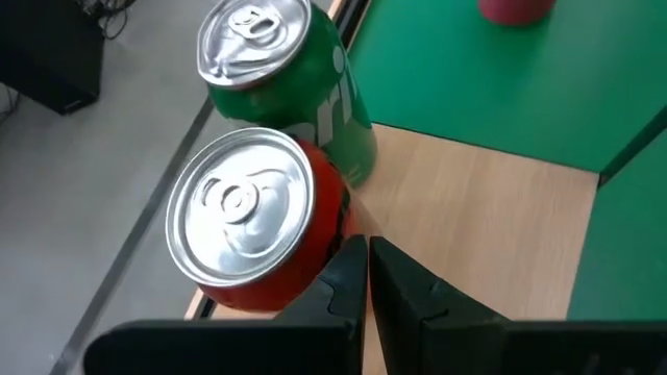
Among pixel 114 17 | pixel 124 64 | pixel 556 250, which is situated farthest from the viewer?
pixel 114 17

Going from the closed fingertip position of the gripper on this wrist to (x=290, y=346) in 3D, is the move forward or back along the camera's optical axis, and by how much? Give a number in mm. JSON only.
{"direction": "back", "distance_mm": 75}

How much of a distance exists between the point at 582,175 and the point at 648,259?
0.074 metres

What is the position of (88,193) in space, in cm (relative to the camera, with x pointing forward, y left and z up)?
(159.4, 118.4, -1.3)

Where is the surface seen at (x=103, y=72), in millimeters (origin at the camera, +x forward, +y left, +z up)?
(1907, 1329, 675)

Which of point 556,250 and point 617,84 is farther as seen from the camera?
point 617,84

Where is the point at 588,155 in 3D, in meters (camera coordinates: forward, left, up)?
(0.237, -0.179, 0.025)

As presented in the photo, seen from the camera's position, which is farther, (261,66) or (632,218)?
(632,218)

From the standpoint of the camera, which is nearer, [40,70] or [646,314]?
[646,314]

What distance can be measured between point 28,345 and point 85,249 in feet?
1.384

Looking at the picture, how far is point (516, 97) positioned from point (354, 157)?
0.162m

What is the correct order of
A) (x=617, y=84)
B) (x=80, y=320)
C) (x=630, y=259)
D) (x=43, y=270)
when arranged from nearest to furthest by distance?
(x=630, y=259), (x=617, y=84), (x=80, y=320), (x=43, y=270)

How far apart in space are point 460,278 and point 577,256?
6.2cm

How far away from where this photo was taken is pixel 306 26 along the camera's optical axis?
0.128 m

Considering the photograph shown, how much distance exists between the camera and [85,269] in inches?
56.25

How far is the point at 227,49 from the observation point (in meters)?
0.130

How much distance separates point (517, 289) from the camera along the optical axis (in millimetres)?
182

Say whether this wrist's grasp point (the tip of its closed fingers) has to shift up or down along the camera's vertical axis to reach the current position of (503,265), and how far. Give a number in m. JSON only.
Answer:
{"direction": "down", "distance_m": 0.023}

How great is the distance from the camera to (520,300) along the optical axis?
7.06 inches

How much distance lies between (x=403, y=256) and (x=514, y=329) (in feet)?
0.173

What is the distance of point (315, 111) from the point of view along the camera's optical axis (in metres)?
0.146

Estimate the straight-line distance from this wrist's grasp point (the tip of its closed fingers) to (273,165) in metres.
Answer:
0.043

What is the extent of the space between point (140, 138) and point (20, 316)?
91.7 centimetres

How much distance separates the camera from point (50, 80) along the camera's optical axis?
1663mm

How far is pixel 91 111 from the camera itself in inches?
71.21

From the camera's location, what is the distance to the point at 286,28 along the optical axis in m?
0.129

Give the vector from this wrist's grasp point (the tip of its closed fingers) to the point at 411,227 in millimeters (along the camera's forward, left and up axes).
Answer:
(101, -37, -4)
